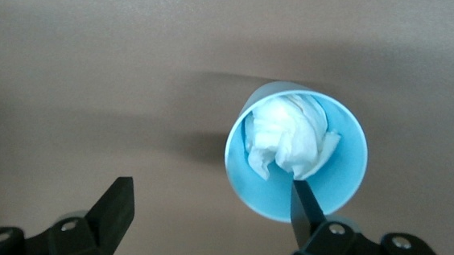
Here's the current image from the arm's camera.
Could you work out how far sideways the hand must move to line up with the paler blue cup at (340, 166)? Answer in centimeters. 7.8 centimetres to the right.
How far in front of the end effector tip, along its axis, is the paler blue cup at (340, 166)? Answer in centimeters. 2.9 centimetres.
